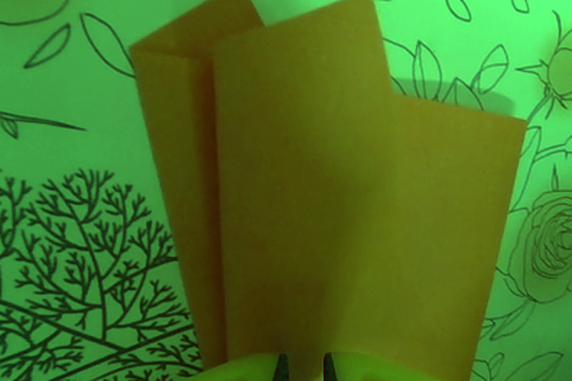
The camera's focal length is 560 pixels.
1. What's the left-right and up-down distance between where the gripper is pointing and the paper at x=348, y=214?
Right: 7 millimeters, then up: 26 millimeters
